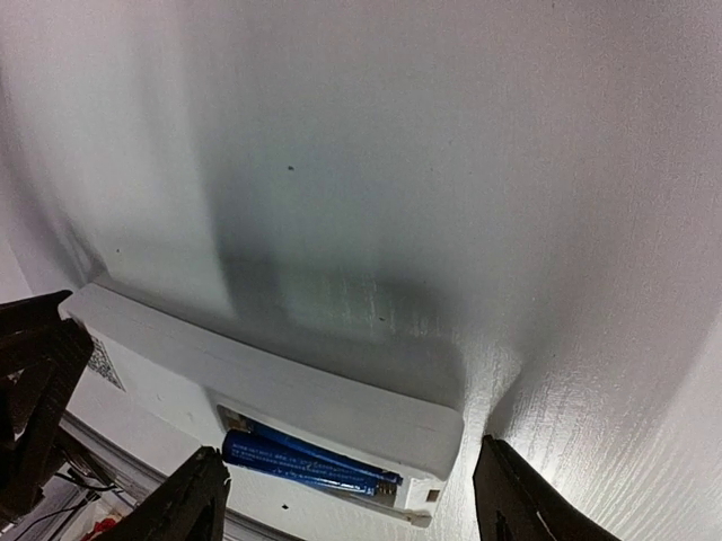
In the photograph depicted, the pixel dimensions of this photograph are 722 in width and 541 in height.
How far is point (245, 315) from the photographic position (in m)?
0.103

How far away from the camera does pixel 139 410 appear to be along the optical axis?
0.185 m

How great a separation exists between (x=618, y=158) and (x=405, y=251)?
43 mm

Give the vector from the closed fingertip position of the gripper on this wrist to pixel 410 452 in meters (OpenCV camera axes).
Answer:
(0.013, -0.013, -0.016)

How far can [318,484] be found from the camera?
0.292 feet

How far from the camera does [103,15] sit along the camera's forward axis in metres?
0.071

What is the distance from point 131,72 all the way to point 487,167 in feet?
0.282

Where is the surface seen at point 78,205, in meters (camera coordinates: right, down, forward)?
(-0.097, -0.023, 0.113)

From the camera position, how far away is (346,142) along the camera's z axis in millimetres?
68

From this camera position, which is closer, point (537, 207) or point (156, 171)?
point (537, 207)

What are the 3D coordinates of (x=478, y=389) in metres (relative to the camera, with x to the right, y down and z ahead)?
(0.030, 0.028, 0.086)

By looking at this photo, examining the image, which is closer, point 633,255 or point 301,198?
point 633,255

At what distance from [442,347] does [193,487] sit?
0.214 ft

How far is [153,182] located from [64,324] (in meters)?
0.063

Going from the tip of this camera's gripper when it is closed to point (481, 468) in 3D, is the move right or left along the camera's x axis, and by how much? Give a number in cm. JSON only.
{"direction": "right", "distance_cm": 3.5}

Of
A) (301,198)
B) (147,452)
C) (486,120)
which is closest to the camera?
(486,120)

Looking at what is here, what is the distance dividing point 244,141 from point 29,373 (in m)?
0.111

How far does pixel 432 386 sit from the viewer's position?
0.090 metres

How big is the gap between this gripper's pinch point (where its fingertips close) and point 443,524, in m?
0.068

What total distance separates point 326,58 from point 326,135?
0.58 inches

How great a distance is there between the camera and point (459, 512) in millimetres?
118

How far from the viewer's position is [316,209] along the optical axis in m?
0.078

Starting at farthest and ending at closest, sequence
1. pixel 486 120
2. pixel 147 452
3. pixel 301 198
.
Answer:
pixel 147 452 → pixel 301 198 → pixel 486 120

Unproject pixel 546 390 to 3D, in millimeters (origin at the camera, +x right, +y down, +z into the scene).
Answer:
(44, 27, 79)

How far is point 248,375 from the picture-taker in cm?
9.5

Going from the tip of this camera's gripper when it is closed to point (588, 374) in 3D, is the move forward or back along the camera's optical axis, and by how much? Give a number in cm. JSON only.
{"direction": "back", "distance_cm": 2.1}
